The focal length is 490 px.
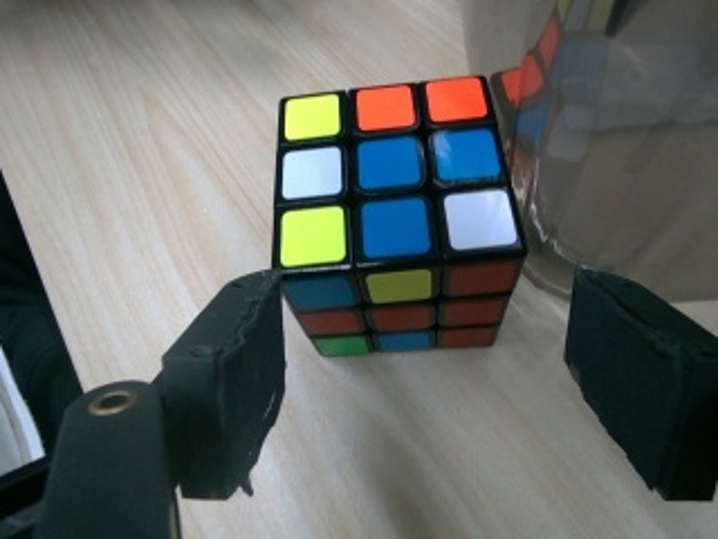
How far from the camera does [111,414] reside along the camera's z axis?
0.208 feet

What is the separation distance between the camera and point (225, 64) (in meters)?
0.230

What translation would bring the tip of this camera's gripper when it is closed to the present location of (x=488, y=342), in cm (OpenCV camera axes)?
(2.5, 1.6, 3.4)

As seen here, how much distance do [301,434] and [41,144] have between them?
0.178 m

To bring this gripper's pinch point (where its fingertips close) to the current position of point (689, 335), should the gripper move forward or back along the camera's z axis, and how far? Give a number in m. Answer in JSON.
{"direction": "back", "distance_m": 0.043}

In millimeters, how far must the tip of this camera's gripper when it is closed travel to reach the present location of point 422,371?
45

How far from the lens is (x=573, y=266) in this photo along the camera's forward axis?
155 millimetres

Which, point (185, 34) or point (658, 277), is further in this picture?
point (185, 34)

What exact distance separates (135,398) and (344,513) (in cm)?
8.8

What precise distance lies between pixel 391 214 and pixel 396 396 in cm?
6.3

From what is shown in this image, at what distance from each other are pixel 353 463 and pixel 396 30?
189 mm

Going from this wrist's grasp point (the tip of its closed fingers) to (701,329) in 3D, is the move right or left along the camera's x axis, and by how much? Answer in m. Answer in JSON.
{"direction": "right", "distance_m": 0.037}

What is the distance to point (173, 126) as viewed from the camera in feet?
0.705

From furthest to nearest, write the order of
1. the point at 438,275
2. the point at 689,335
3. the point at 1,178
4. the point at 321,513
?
the point at 1,178 → the point at 321,513 → the point at 438,275 → the point at 689,335

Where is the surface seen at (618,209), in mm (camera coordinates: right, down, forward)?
(90, -21, 164)

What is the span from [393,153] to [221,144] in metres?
0.112

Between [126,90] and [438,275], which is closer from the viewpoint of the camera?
[438,275]

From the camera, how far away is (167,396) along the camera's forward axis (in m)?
0.068

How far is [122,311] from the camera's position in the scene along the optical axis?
0.573 ft

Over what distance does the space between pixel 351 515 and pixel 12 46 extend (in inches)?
11.15

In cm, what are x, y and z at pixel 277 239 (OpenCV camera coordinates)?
(-1.8, -0.7, 11.1)

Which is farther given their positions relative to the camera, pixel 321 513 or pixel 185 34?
pixel 185 34

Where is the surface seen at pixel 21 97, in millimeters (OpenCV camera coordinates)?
(-160, -82, 238)

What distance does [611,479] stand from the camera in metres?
0.128

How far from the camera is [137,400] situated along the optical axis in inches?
2.58

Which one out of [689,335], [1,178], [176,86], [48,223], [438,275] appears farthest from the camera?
[1,178]

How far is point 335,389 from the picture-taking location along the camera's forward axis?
151 millimetres
